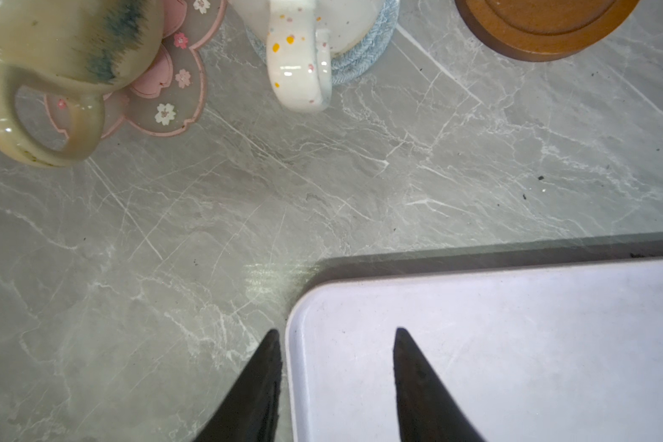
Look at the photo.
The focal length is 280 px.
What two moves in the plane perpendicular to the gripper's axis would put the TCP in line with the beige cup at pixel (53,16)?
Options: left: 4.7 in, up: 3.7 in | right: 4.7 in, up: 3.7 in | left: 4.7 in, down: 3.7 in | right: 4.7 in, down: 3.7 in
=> left: 4.7 in, up: 3.7 in
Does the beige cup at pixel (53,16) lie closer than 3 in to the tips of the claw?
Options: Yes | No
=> No
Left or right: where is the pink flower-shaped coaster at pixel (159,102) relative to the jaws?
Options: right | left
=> left
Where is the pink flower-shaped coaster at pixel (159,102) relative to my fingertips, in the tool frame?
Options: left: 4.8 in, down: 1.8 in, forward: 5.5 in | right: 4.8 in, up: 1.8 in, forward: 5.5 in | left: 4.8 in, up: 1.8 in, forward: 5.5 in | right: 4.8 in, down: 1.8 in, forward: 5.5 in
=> left: 4.8 in, up: 1.8 in, forward: 5.5 in
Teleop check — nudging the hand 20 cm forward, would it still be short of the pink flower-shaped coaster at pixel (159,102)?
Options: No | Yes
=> No
